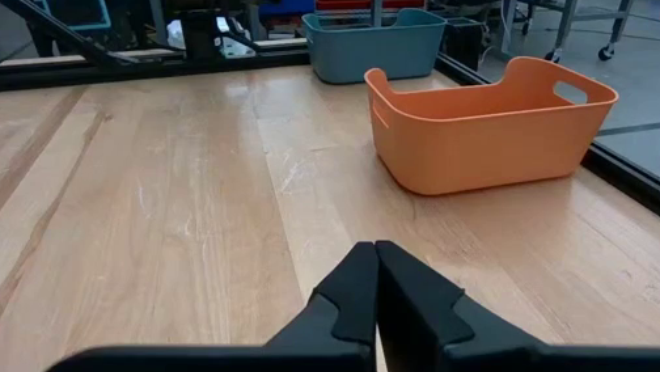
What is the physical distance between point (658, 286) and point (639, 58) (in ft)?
13.983

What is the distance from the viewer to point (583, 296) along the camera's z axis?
270mm

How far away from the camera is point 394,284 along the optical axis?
0.265 ft

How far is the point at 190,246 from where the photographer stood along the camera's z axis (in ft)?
1.055

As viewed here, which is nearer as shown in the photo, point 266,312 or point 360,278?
point 360,278

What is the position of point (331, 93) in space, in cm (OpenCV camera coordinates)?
(0.3, -13.0, 59.4)

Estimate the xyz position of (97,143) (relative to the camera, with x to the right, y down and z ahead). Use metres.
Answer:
(-0.261, -0.048, 0.476)

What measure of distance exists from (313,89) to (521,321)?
17.46 inches

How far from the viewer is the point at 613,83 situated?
120.10 inches

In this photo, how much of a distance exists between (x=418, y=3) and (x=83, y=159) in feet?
13.256

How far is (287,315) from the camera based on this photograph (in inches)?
10.37

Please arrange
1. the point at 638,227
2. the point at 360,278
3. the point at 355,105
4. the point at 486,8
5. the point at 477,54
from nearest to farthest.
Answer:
the point at 360,278 → the point at 638,227 → the point at 355,105 → the point at 477,54 → the point at 486,8

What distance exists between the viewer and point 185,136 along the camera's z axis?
485 millimetres

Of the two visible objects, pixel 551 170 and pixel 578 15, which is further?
pixel 578 15

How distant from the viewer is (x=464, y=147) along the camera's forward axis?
0.332 m

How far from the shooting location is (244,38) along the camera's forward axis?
2.331 ft

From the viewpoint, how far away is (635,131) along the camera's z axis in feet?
7.786

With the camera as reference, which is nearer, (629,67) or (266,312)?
(266,312)

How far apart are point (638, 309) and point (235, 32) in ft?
2.173

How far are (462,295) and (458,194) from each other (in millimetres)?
312

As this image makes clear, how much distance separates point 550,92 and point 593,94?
55 millimetres

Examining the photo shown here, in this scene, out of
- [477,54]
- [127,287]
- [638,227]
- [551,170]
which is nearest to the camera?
[127,287]

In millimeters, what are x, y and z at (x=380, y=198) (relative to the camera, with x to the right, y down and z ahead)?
(44, 11, 371)
